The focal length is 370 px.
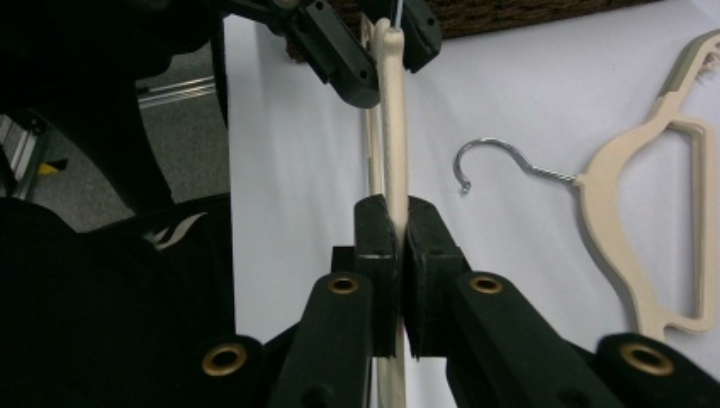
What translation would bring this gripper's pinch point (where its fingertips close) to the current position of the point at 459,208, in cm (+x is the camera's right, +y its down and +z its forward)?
(5.7, -0.4, 13.1)

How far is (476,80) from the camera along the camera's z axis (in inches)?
12.08

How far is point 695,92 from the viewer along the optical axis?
281mm

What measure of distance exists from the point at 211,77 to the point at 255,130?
1285 mm

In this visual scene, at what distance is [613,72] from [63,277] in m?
0.46

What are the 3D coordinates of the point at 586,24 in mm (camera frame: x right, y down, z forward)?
(208, -164, 335)

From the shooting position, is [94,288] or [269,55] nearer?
[94,288]

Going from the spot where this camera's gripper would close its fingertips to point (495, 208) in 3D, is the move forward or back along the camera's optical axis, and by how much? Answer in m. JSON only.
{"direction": "forward", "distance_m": 0.129}

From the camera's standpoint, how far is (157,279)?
0.34 meters

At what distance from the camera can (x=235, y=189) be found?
26.6 centimetres

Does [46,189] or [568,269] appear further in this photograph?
[46,189]

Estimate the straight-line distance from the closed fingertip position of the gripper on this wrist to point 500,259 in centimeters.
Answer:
13.7

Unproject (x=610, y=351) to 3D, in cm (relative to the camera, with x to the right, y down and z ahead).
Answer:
(3.9, 2.3, 5.7)

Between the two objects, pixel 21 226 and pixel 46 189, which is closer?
pixel 21 226

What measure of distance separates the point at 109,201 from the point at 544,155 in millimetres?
1304

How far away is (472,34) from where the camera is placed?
0.34 meters

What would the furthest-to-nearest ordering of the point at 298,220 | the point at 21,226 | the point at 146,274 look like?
the point at 146,274 > the point at 21,226 > the point at 298,220

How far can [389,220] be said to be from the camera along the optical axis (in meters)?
0.10

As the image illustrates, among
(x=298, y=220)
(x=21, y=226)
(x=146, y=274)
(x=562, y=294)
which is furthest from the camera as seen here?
(x=146, y=274)

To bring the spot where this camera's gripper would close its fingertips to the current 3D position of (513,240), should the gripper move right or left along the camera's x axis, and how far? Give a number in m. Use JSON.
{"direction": "right", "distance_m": 0.087}

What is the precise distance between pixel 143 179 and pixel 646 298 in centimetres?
53.8

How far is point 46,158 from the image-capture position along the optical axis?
130.2 cm

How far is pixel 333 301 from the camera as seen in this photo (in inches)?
2.69

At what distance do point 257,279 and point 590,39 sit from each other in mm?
342

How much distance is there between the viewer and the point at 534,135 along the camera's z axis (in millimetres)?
272

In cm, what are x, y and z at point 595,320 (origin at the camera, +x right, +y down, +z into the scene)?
(12.9, 6.4, 20.0)

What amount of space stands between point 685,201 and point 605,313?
101 millimetres
